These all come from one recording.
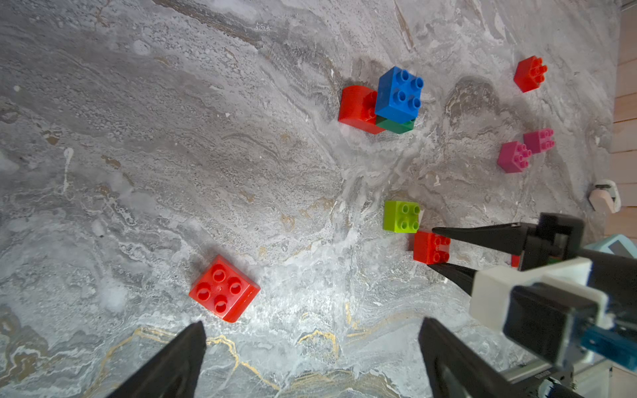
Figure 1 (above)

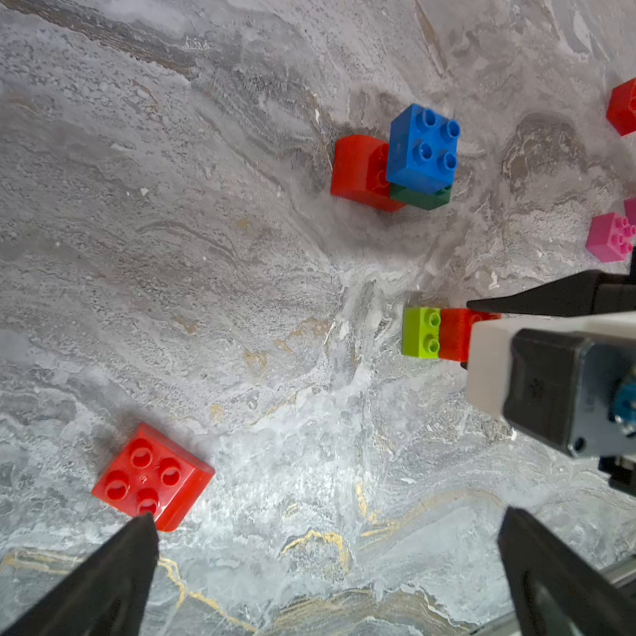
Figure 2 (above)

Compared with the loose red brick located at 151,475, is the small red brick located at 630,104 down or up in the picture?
Up.

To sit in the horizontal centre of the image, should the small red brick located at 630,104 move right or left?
Left.

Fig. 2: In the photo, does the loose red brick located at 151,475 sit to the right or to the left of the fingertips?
Left.

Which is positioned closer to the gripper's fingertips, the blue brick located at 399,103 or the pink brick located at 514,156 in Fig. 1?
The blue brick.

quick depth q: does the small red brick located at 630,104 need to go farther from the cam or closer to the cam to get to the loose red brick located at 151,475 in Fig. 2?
Closer.

